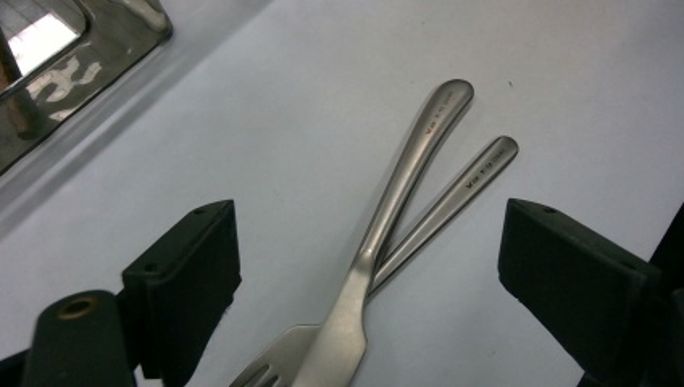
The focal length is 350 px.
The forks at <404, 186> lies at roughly 17.0 cm from the camera.
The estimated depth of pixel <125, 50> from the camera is 17.4 cm.
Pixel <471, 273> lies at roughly 16.0 cm from the camera.
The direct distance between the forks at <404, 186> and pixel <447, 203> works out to 2.2 cm.
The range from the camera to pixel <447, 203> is 16.8 cm.
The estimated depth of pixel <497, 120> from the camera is 18.2 cm.
